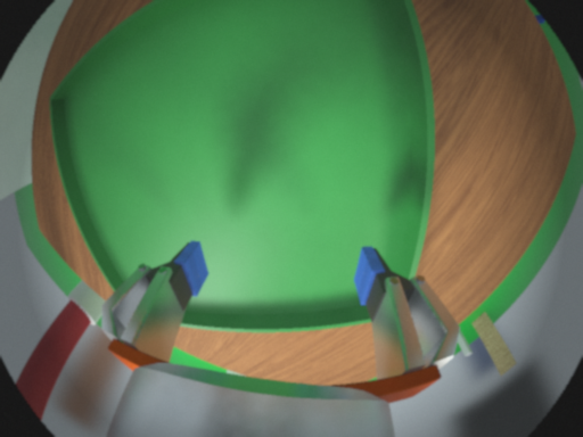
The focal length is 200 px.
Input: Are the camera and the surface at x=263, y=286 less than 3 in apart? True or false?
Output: False.
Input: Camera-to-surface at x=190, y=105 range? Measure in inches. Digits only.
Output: 3.9
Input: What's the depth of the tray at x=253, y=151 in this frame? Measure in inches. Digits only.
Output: 4.5
